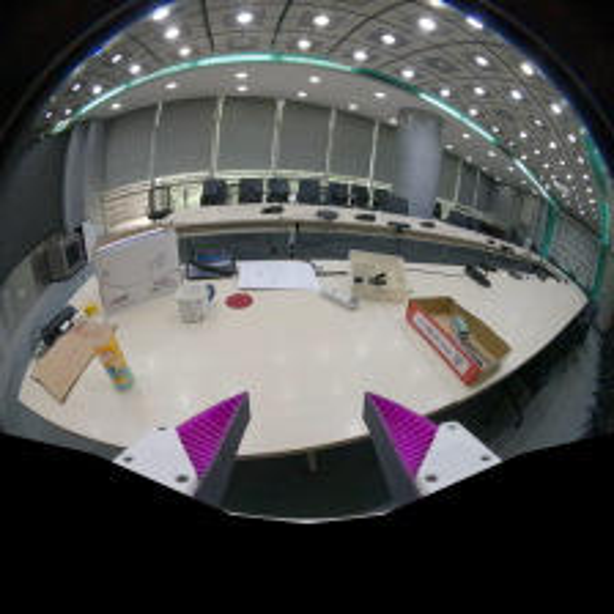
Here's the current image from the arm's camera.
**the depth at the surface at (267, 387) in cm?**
Roughly 47.4 cm.

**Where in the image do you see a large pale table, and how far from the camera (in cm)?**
(302, 357), 56.2 cm

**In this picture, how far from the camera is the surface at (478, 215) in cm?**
Around 791.7 cm.

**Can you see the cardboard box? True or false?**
True.

